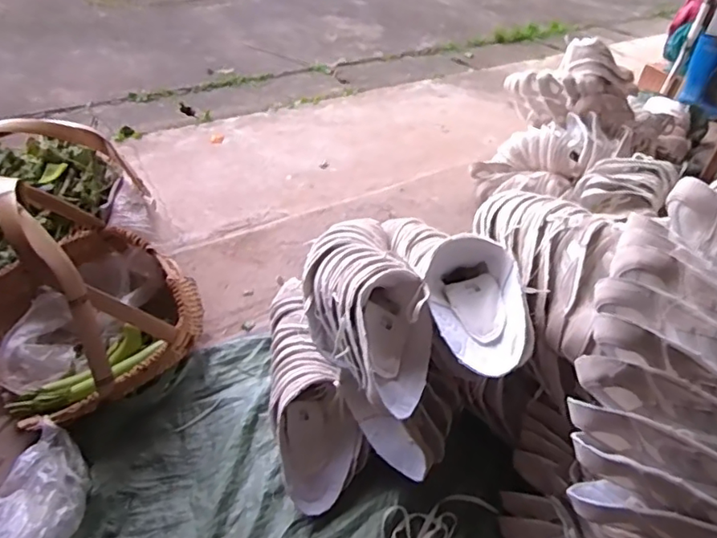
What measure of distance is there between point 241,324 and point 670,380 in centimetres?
93.5

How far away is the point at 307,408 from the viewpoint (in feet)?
3.40

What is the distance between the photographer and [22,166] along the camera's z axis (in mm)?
1333

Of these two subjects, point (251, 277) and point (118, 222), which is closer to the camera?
point (118, 222)

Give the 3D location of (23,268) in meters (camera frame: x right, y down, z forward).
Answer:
(-0.679, -0.001, 1.139)

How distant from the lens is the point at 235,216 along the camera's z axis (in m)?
1.71

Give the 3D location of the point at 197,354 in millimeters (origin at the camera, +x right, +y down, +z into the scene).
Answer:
(-345, 183, 1190)

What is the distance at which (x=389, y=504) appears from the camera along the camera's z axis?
96.5cm

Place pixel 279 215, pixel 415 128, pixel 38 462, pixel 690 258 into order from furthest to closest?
pixel 415 128, pixel 279 215, pixel 38 462, pixel 690 258

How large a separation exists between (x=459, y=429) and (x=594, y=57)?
1173mm

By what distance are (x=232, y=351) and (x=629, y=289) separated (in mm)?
828

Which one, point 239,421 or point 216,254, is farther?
point 216,254

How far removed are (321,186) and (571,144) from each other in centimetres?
80.9

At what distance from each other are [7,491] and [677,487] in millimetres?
933

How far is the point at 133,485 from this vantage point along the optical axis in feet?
3.16

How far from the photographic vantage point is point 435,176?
198.8cm

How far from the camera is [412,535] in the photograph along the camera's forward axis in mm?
955

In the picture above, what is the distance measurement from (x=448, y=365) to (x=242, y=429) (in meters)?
0.41

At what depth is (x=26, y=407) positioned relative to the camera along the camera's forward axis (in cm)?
103.5

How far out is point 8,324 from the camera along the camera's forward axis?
3.784 feet

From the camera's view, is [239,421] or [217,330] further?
[217,330]

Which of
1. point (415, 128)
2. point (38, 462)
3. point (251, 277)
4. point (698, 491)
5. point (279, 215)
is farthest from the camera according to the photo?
point (415, 128)

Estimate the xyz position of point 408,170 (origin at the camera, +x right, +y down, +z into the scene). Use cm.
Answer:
(18.2, -35.9, 200.9)
